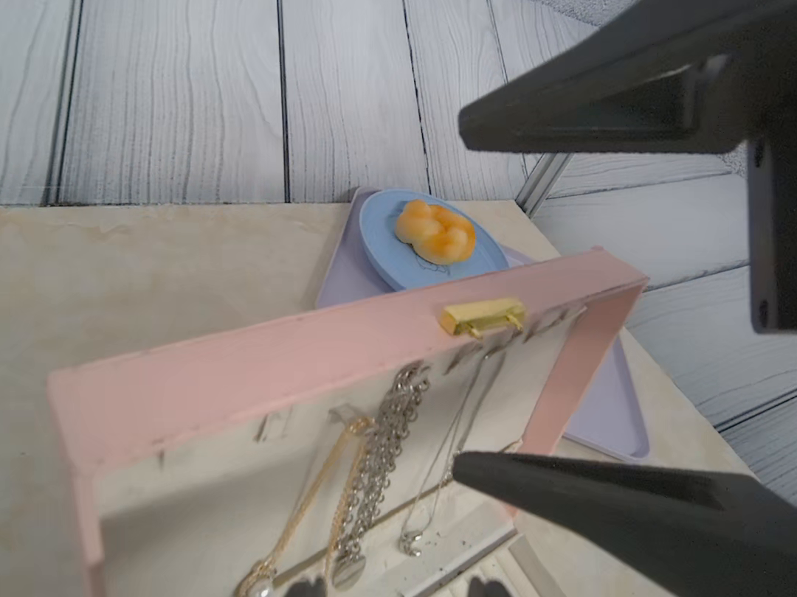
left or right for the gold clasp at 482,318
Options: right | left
right
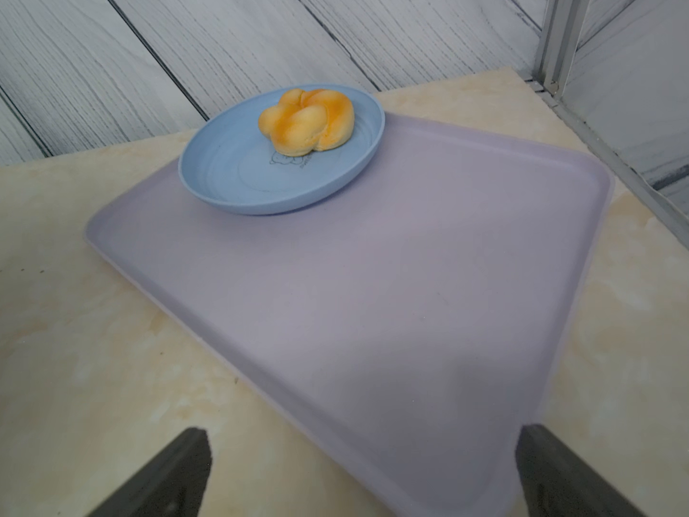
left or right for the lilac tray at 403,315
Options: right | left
right
